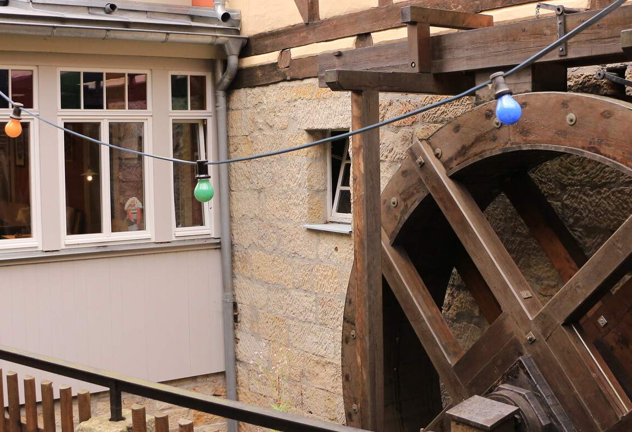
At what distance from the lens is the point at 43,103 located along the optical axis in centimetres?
736

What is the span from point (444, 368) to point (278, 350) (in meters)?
3.08

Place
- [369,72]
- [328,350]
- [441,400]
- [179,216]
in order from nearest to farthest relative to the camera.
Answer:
[369,72] < [441,400] < [328,350] < [179,216]

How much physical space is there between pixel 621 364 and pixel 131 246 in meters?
4.43

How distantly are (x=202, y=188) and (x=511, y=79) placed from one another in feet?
5.14

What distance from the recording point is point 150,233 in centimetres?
787

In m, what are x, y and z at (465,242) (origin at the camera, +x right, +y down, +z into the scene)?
(0.71, 0.13, 4.34)

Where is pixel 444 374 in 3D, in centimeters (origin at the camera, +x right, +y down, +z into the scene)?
(63, 78, 451)

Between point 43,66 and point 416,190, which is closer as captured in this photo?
point 416,190

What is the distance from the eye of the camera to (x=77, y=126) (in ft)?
24.9

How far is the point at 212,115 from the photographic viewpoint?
8029 millimetres

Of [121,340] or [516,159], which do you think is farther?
[121,340]

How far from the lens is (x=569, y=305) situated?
3825 millimetres

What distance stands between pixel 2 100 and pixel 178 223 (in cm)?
177

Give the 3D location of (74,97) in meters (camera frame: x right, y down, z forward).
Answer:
(-1.95, -0.97, 7.53)

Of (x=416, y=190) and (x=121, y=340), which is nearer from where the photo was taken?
(x=416, y=190)

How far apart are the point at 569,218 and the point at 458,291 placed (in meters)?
1.06

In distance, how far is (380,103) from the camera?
237 inches

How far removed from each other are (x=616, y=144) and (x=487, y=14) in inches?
65.9

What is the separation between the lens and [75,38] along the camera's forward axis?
7305 mm

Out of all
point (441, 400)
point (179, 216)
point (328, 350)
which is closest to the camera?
point (441, 400)

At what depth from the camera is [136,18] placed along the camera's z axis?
291 inches

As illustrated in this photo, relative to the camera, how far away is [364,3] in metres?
6.14
